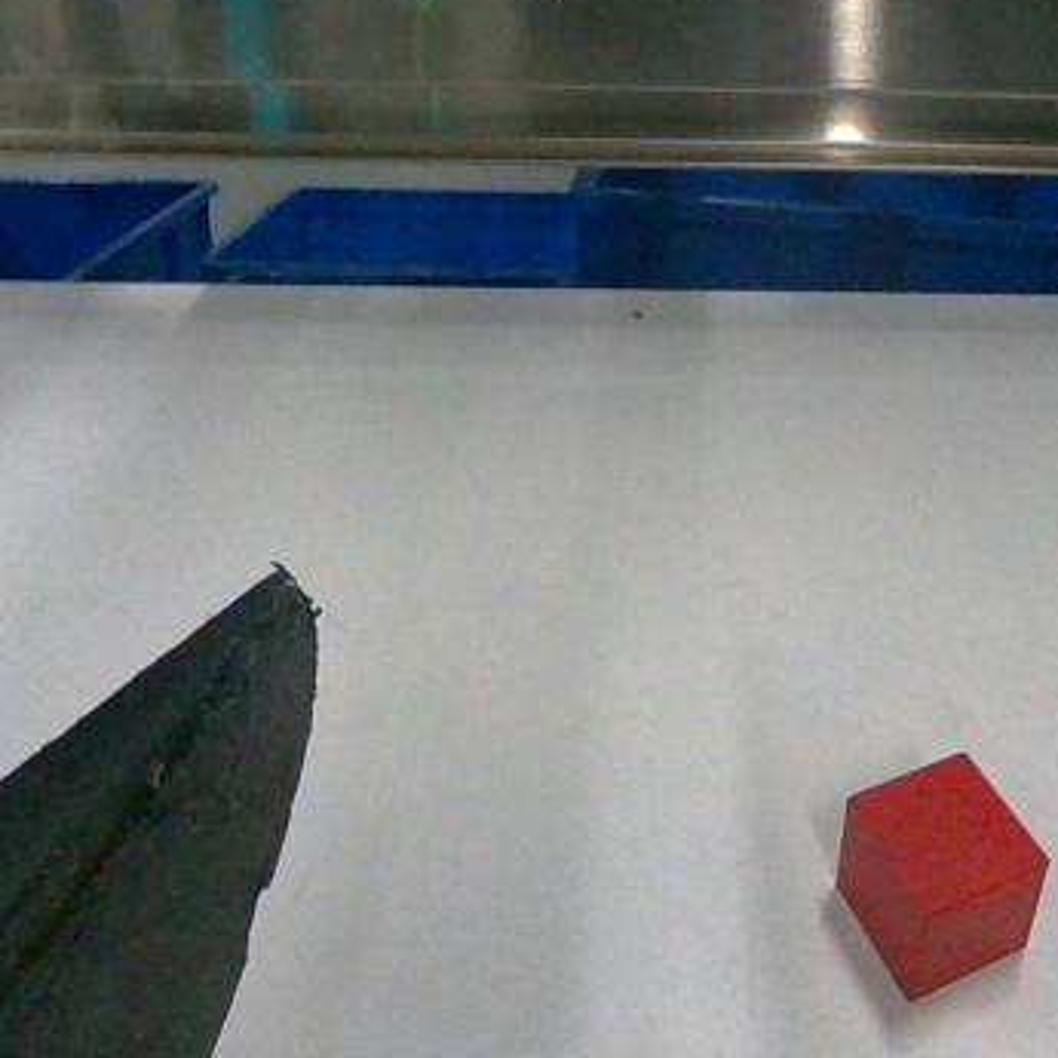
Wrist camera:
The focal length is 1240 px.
Can I get the width of the small bright red magnetic block?
=> Edge to edge, the small bright red magnetic block spans 1.8 inches.
I'd like the distance from the camera to the small bright red magnetic block.
=> The estimated depth of the small bright red magnetic block from the camera is 10.9 inches.
